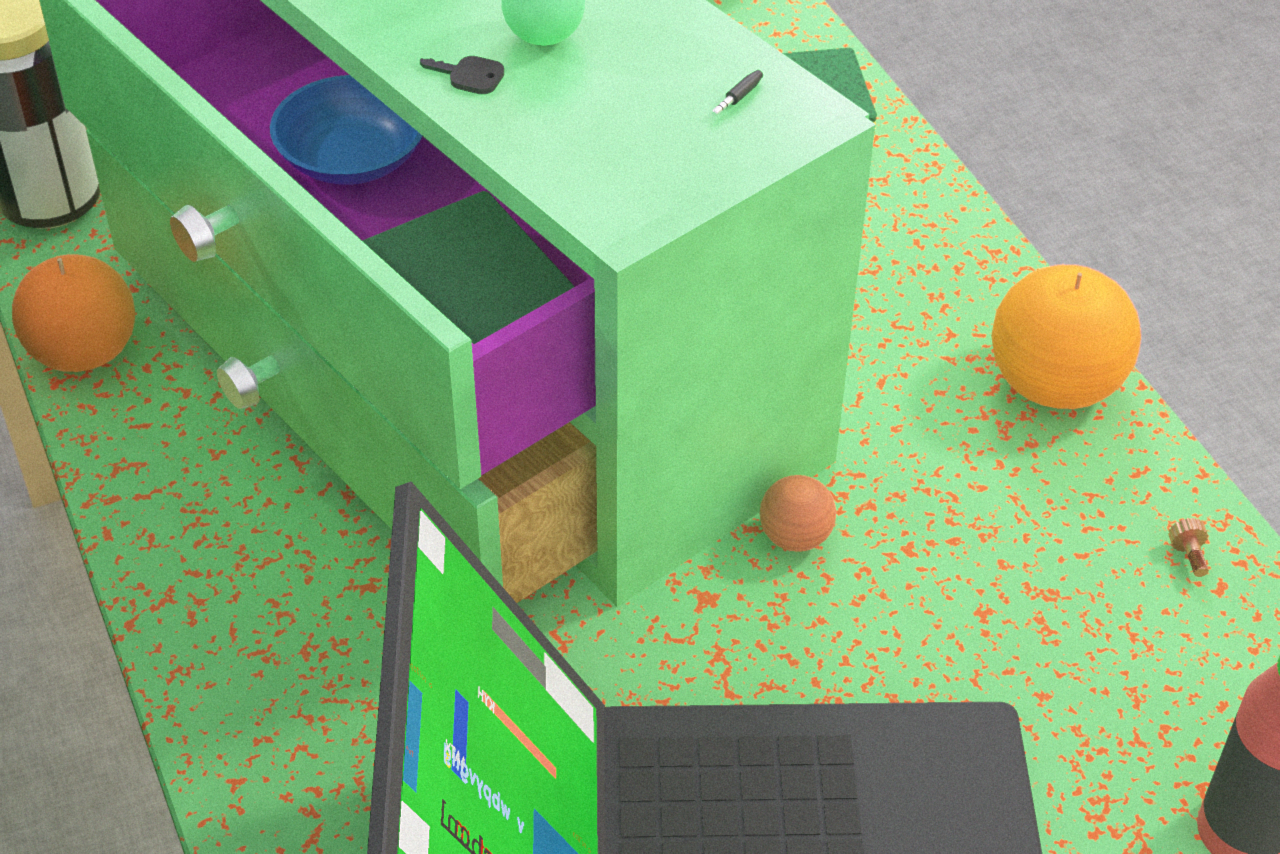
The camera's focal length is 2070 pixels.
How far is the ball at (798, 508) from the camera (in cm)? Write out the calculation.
True size ≈ 3.9 cm
Opposite edges: (798, 475), (798, 550)
Size in pixels = 550 - 475 = 75 px
Depth = focal length · true size / size in pixels = 2070 · 3.9 / 75 = 107.6 cm
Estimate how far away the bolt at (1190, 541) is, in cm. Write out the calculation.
True size ≈ 3.1 cm
Opposite edges: (1182, 520), (1204, 575)
Size in pixels = √((1204 - 1182)² + (575 - 520)²) = 59 px
Depth = focal length · true size / size in pixels = 2070 · 3.1 / 59 = 108.8 cm
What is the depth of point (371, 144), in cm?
110.3
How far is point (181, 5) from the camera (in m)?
1.128
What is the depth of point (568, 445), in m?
1.111
